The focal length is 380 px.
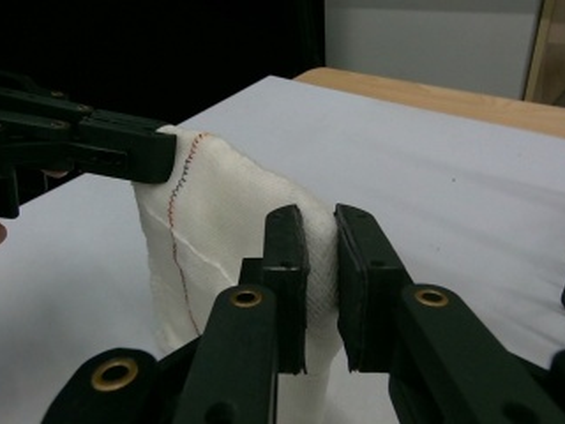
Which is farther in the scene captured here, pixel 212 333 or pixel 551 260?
pixel 551 260

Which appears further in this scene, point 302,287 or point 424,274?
point 424,274

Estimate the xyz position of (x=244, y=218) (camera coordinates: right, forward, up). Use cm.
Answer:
(-1.3, 13.7, -0.2)

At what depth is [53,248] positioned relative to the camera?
1.144 ft

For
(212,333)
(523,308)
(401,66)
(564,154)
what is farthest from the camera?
(401,66)

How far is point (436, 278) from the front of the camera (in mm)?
247

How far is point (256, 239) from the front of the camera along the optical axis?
0.425ft

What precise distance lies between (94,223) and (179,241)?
239 millimetres

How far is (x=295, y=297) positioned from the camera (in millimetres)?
77

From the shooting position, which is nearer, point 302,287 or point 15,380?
point 302,287

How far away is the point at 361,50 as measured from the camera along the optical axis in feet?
5.442

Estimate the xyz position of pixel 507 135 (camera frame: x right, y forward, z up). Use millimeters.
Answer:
(207, 350, 71)

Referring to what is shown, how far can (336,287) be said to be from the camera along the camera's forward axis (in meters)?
0.096

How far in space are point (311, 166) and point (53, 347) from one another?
0.838 feet

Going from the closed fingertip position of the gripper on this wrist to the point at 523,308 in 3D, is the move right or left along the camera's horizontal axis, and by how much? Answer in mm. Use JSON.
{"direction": "right", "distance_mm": 130}

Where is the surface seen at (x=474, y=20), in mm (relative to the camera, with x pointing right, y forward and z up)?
(641, 1272, 641)

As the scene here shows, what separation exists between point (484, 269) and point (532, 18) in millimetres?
1274

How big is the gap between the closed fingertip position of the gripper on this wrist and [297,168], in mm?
267

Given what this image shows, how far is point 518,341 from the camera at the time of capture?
205mm

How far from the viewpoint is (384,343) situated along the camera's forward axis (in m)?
0.080

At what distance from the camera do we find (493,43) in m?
1.271

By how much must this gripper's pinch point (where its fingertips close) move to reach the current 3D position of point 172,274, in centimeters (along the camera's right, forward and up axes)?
(-6.3, 7.4, -2.2)

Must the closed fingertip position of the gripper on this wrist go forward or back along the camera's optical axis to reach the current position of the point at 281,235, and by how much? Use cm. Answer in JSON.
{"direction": "back", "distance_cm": 2.1}

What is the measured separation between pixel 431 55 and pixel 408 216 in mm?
1373

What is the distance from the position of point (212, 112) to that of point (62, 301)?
12.43 inches

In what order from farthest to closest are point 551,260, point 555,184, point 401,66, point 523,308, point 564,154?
point 401,66, point 564,154, point 555,184, point 551,260, point 523,308

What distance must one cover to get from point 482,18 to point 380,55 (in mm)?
431
